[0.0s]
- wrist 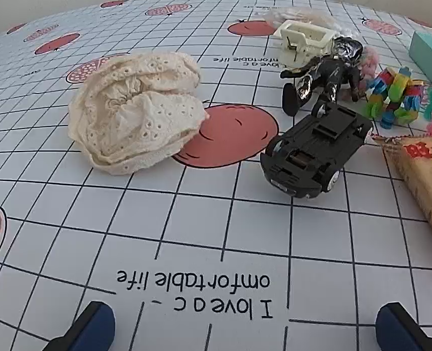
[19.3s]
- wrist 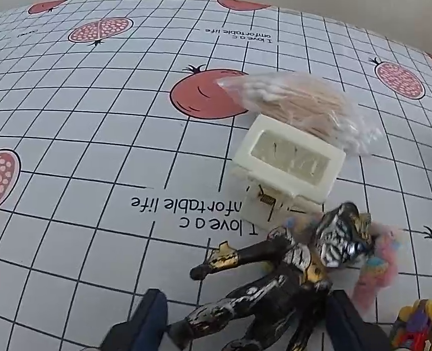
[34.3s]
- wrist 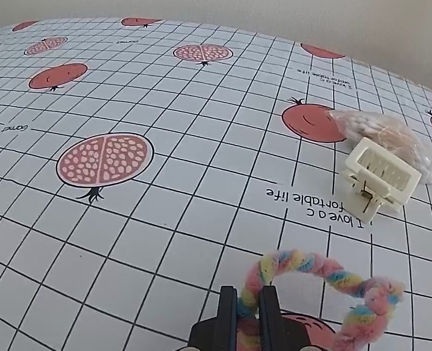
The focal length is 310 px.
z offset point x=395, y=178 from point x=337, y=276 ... 5.7 centimeters.
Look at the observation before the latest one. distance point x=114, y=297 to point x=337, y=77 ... 24.5 centimeters.
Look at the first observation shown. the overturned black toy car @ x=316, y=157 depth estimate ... 13.7 centimeters.
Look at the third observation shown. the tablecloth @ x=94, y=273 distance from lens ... 14.9 centimeters.
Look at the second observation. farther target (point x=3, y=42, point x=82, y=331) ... Point x=3, y=42.
